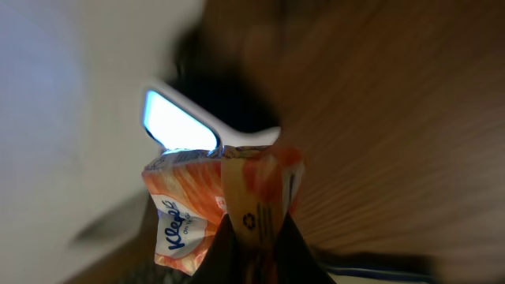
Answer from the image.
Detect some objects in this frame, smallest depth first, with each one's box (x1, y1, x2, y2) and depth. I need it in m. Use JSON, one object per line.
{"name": "white smartphone", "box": [143, 81, 280, 150], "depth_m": 0.246}
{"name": "black object", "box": [166, 24, 280, 133], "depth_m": 0.308}

